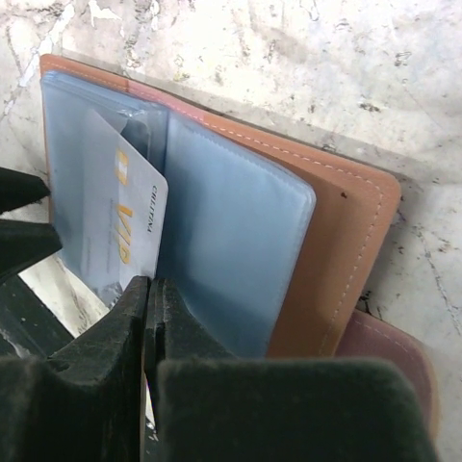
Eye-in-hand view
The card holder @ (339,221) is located 68 mm from the end effector's fingertips.
